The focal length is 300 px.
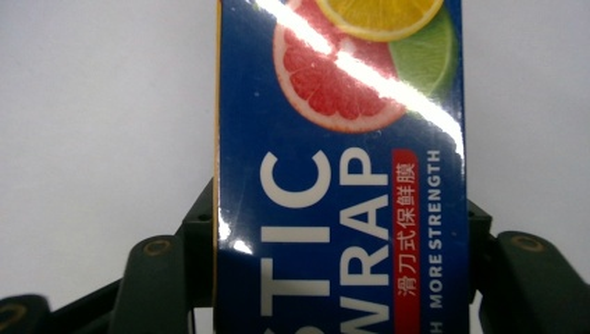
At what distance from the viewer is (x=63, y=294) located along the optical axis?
0.413 ft

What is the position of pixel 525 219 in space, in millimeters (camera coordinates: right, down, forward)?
(101, 22, 130)

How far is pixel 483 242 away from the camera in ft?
0.218

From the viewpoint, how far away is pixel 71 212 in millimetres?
129

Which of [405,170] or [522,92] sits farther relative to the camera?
[522,92]

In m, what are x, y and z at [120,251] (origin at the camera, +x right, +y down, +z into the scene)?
(-0.074, 0.035, 0.127)

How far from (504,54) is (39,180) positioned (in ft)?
0.698

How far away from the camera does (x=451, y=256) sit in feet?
0.183

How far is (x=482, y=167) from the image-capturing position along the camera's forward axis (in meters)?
0.132

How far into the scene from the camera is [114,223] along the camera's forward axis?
0.128m

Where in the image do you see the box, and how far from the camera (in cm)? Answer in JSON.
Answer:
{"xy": [341, 139], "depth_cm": 5.7}

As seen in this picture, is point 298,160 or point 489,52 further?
point 489,52

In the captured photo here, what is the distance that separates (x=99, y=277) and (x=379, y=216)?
126 millimetres

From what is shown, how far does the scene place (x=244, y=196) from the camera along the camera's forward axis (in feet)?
0.187

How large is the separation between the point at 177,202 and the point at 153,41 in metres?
0.074

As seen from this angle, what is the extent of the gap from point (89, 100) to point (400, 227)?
0.464ft

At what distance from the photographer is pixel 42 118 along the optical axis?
0.133 m
